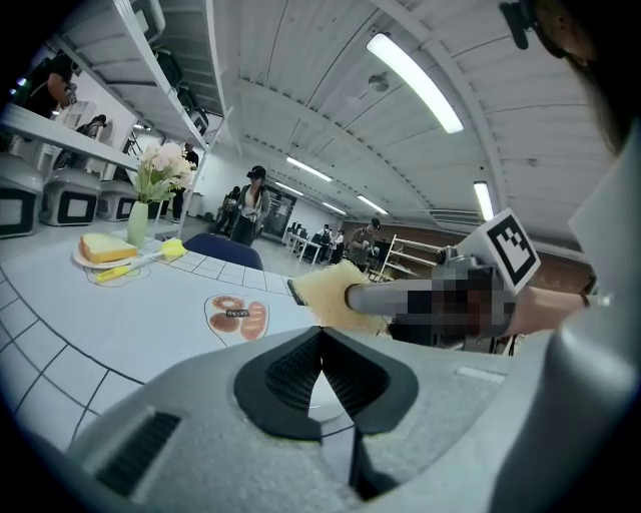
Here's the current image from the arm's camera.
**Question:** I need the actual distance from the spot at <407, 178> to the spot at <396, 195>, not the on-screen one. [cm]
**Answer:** 91.0 cm

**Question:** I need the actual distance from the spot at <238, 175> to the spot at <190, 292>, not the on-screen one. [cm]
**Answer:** 501.9 cm

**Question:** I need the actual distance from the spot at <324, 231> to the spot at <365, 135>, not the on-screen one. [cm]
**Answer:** 270.1 cm

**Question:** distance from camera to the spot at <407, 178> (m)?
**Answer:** 2.934 m

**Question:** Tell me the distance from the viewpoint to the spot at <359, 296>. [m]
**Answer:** 0.131 m

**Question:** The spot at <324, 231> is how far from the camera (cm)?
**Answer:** 439.0 cm

